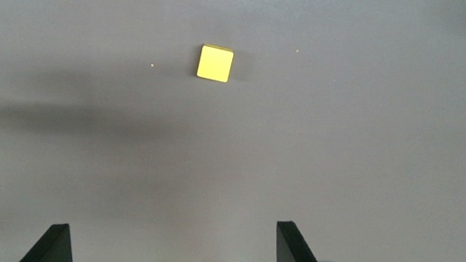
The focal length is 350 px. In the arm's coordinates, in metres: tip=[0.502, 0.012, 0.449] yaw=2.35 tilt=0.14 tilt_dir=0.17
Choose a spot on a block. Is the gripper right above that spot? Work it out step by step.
Block: at (216, 61)
Going straight down, the gripper lands at: (209, 76)
Offset right in the image ~ 0.013 m
Offset up in the image ~ 0.030 m
Image right, in the arm's axes = (cos(yaw), sin(yaw)) = (cos(2.35), sin(2.35)) = (-0.703, 0.711)
Image up, in the arm's axes = (-sin(yaw), cos(yaw)) = (-0.711, -0.703)
Move = offset right * image right + offset up * image up = 0.013 * (-0.703, 0.711) + 0.030 * (-0.711, -0.703) = (-0.030, -0.012) m
New position = tip + move = (0.502, 0.012) + (-0.030, -0.012) = (0.472, 0.000) m
Length of the move = sqrt((-0.030)**2 + (-0.012)**2) = 0.032 m
Lined up (within 0.02 m)? 0.032 >= 0.02, so no
